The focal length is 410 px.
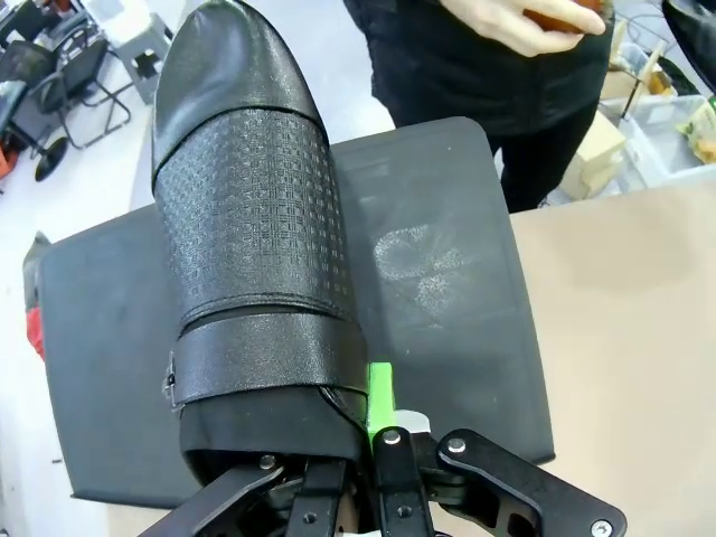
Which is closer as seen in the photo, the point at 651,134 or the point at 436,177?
the point at 436,177

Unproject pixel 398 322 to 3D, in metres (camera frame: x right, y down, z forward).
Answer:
(0.025, 0.032, 0.268)

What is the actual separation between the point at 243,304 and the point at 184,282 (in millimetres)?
22

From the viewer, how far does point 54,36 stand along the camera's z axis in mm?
2282

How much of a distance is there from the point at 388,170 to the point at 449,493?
229 mm

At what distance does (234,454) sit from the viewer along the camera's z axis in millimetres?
93

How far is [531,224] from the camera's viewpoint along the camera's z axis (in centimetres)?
36.5

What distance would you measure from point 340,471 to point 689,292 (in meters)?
0.394

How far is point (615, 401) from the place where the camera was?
29.3 cm

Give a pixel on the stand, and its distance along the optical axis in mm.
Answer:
(441,257), 269 mm

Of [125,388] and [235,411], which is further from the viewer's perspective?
[125,388]

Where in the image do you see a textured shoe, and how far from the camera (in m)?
[252, 246], 0.111 m

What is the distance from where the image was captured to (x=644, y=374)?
0.965ft

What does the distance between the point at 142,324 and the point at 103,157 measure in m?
2.246

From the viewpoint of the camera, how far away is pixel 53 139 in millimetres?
2161

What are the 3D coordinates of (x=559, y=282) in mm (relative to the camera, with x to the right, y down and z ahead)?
(181, 7, 341)

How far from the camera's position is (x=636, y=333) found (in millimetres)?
308

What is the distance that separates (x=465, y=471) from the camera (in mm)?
87

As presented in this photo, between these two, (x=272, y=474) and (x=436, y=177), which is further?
(x=436, y=177)
